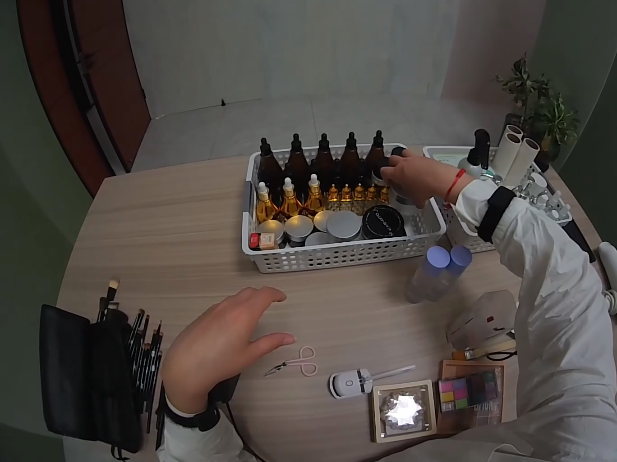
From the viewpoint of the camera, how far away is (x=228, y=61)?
7.174 ft

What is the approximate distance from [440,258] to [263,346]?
9.80 inches

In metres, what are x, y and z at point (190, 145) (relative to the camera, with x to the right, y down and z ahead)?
(-0.922, -0.644, 1.933)

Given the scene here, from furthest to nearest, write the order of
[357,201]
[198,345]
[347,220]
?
[357,201]
[347,220]
[198,345]

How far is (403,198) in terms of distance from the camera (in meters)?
0.453

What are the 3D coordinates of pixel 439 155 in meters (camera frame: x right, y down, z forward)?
(0.289, -0.169, 0.553)

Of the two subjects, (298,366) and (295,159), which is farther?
(295,159)

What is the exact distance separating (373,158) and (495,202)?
30.3cm

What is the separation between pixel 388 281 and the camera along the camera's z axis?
1.521ft

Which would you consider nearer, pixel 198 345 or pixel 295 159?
pixel 198 345

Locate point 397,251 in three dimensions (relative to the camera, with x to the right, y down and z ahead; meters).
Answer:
(0.153, 0.036, 0.461)

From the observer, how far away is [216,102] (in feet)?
7.782

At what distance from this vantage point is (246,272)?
488mm

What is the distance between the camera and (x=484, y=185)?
296 millimetres

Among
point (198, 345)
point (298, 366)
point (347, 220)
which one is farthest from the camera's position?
point (347, 220)

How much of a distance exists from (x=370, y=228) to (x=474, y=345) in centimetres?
26.2

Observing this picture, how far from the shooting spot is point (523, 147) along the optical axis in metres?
0.460

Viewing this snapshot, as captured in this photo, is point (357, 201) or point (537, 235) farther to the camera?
point (357, 201)

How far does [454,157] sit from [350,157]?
0.802 ft

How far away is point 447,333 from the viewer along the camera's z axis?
392 mm

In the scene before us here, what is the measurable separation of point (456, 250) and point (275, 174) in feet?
1.192

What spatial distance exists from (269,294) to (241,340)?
0.062m

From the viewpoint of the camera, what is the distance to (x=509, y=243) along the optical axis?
0.250 meters
